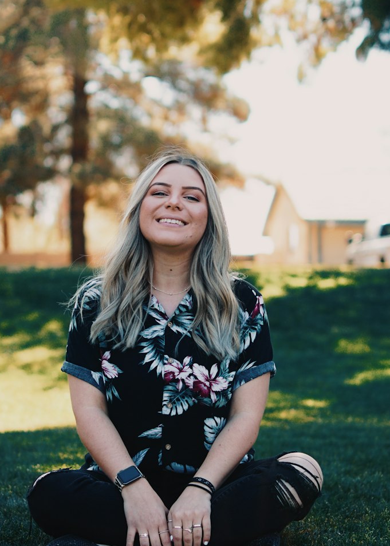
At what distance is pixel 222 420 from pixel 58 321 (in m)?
11.4

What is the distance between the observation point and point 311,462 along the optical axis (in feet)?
10.3

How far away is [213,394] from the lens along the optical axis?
3.20 metres

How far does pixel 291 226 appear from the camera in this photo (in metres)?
34.3

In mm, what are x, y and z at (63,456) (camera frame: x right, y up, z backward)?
(-911, -1274, -5490)

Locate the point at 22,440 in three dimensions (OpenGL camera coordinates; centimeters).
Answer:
(-142, -137, -647)

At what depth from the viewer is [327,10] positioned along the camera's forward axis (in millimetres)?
12540

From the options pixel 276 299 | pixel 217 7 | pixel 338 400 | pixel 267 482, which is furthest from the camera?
pixel 276 299

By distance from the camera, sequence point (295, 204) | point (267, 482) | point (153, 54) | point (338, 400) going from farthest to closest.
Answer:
point (295, 204) → point (153, 54) → point (338, 400) → point (267, 482)

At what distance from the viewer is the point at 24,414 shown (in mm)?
9105

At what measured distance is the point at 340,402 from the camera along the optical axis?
9722mm

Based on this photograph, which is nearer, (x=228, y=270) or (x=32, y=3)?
(x=228, y=270)

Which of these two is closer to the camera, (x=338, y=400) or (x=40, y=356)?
(x=338, y=400)

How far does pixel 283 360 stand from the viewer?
12.6 m

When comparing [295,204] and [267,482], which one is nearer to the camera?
[267,482]

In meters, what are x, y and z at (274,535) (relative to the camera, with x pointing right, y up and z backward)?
(0.30, -1.01, -3.07)

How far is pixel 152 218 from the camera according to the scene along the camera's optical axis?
11.0 ft

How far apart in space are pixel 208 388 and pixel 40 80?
20.4m

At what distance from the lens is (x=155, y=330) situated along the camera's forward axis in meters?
3.25

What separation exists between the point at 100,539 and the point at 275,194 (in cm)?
3422

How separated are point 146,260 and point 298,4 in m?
10.4

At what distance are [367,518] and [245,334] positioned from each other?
3.84 feet

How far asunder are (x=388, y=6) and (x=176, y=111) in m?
13.3
